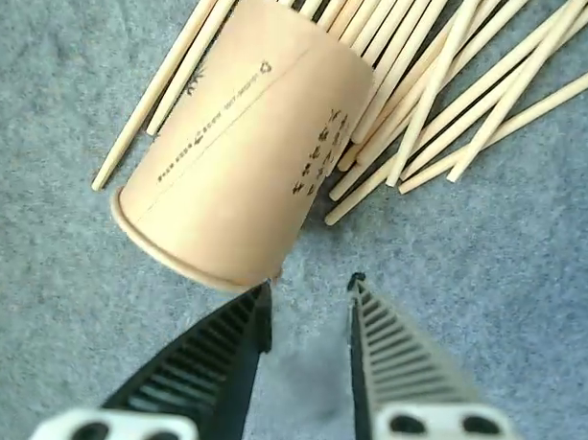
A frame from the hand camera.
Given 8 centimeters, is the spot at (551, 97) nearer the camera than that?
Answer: Nope
